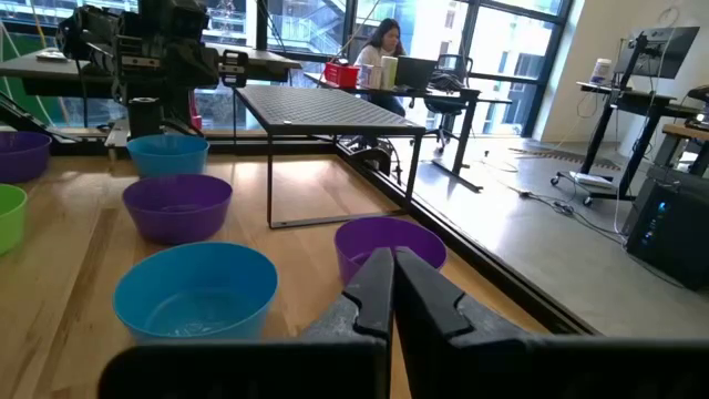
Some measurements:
If the image centre were the origin and the x-axis pointed right, would the blue bowl @ (195, 293)'s x value be negative or positive?
negative
Bucketing x into two bins where bin 0 is the right half, which does the purple bowl @ (178, 203) fall in, column 0 or column 1?
column 1
